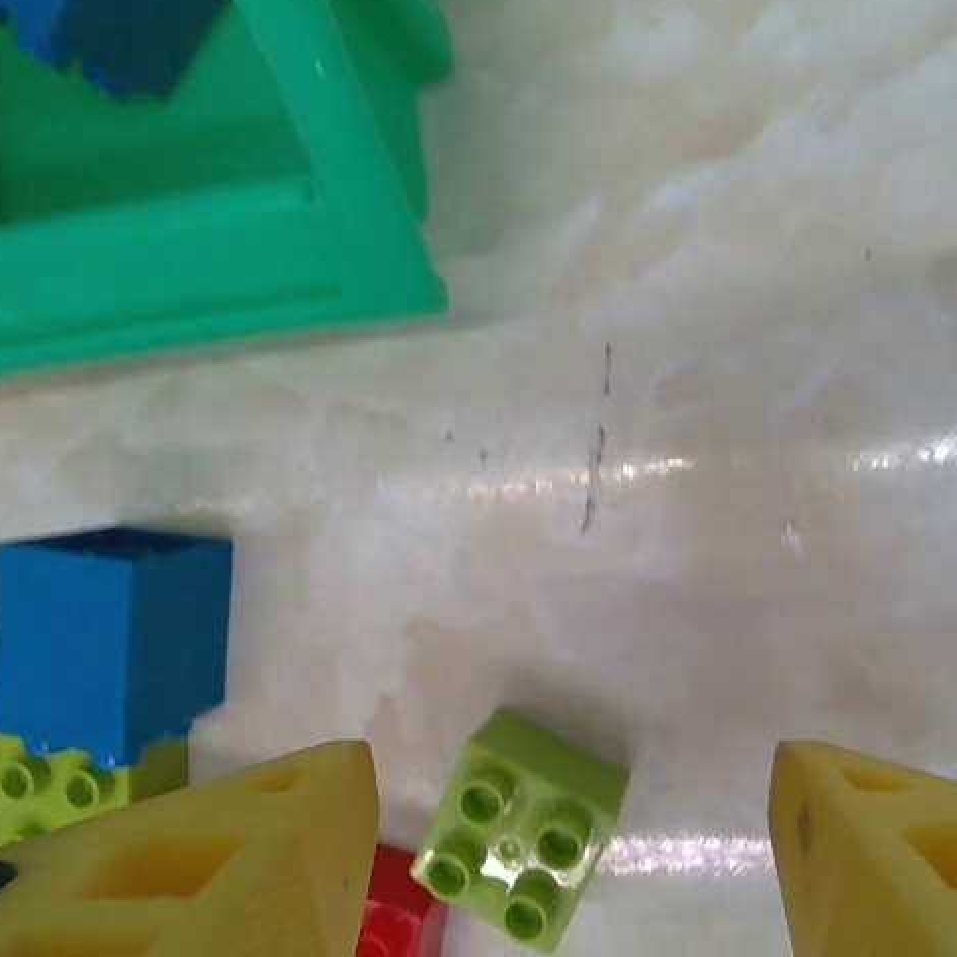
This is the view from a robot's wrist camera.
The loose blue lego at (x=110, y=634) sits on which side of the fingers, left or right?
left
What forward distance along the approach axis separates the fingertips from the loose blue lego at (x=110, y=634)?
0.054 m
